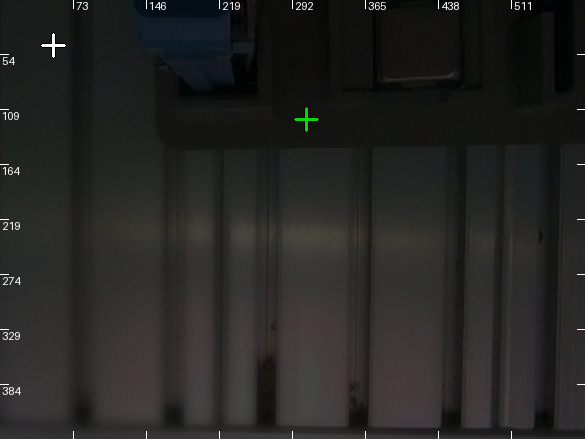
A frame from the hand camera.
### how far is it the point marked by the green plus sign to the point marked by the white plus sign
11.3 cm

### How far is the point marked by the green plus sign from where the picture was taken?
26.2 cm

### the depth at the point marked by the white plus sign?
26.1 cm

